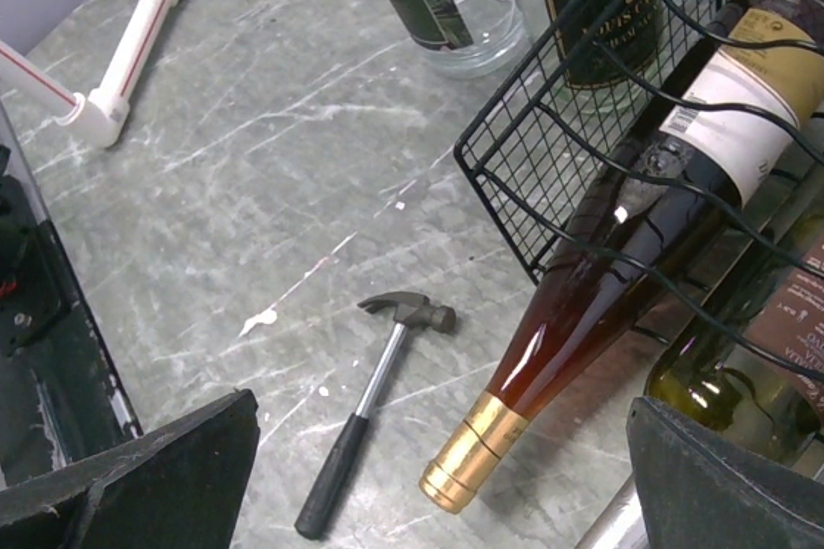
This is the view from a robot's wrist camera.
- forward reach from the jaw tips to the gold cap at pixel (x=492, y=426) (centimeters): 9.3
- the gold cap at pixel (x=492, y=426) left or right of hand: right
